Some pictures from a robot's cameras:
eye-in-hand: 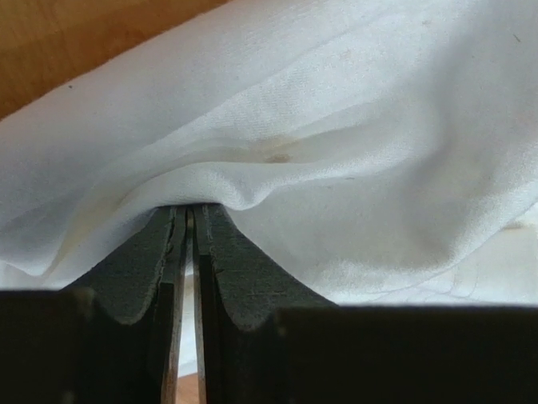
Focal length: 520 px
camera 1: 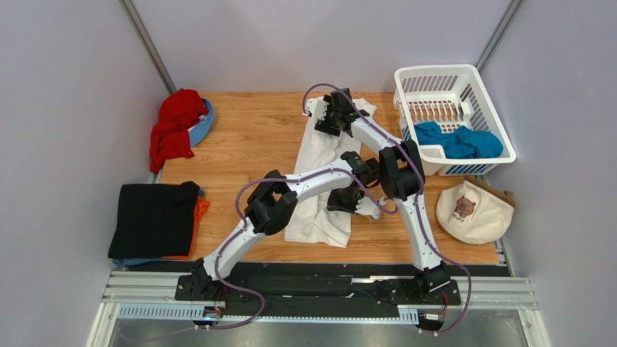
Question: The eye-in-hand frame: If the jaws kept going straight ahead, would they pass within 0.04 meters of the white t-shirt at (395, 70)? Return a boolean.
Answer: false

